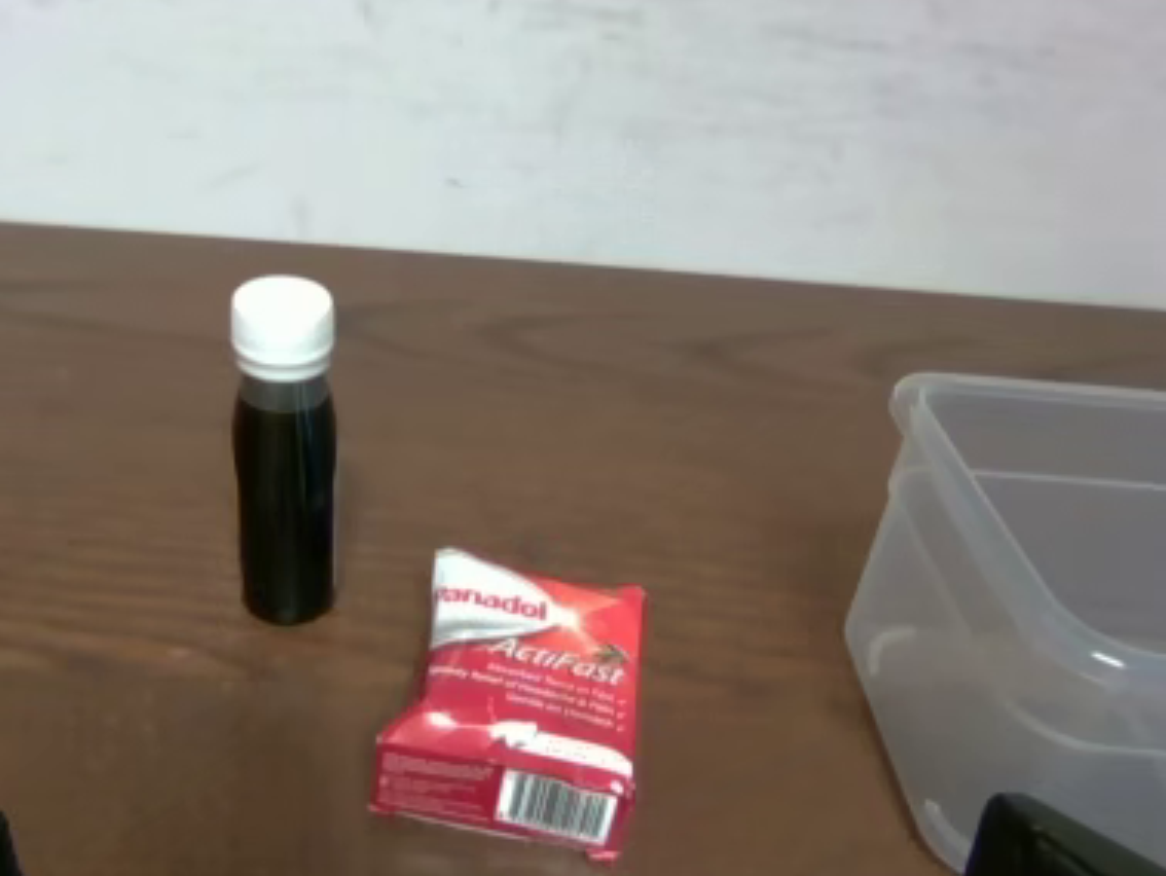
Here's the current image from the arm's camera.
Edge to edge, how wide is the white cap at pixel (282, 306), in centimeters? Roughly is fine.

3

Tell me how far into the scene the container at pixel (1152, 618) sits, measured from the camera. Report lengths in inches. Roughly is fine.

15

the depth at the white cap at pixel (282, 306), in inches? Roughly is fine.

11

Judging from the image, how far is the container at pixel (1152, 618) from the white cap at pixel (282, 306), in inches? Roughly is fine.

13

